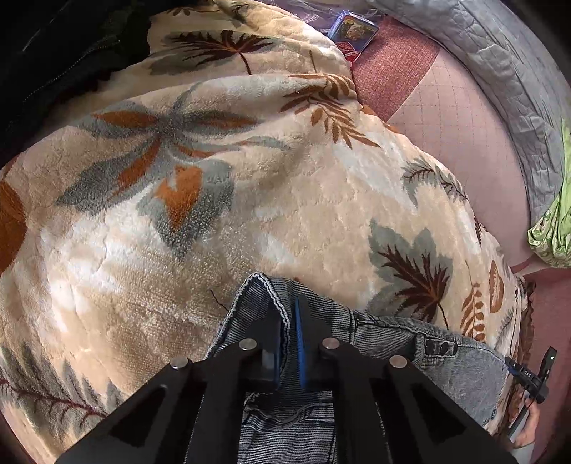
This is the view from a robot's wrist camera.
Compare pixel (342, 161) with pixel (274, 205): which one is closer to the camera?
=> pixel (274, 205)
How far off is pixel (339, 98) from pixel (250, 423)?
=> It comes to 320 millimeters.
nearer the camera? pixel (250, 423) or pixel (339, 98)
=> Going with pixel (250, 423).
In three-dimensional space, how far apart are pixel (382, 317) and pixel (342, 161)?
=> The distance is about 139 millimeters.
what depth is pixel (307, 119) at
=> The camera is 175 millimeters from pixel (307, 119).
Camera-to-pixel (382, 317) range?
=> Maybe 143 millimeters.
